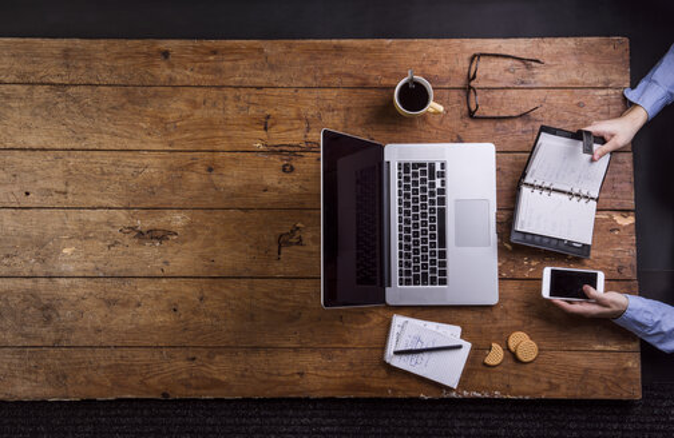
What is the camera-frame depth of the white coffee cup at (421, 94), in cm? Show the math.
Opposite edges: (394, 106), (443, 106)
Physical size across the view ≈ 15.1 cm
Size in pixels = 443 − 394 = 49 px
Focal length ≈ 420 px
Depth = focal length × physical size / size in pixels = 420 × 15.1 / 49 = 129.4 cm
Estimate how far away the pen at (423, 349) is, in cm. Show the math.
Opposite edges: (393, 352), (463, 346)
Physical size across the view ≈ 21.6 cm
Size in pixels = √((463 − 393)² + (352 − 346)²) = 70 px
Depth = focal length × physical size / size in pixels = 420 × 21.6 / 70 = 129.6 cm
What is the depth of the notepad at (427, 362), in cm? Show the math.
Opposite edges: (388, 333), (466, 362)
Physical size across the view ≈ 25.8 cm
Size in pixels = √((466 − 388)² + (362 − 333)²) = 83 px
Depth = focal length × physical size / size in pixels = 420 × 25.8 / 83 = 130.6 cm
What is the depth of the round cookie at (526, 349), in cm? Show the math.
Opposite edges: (514, 351), (538, 351)
Physical size across the view ≈ 7.3 cm
Size in pixels = 538 − 514 = 24 px
Depth = focal length × physical size / size in pixels = 420 × 7.3 / 24 = 127.8 cm
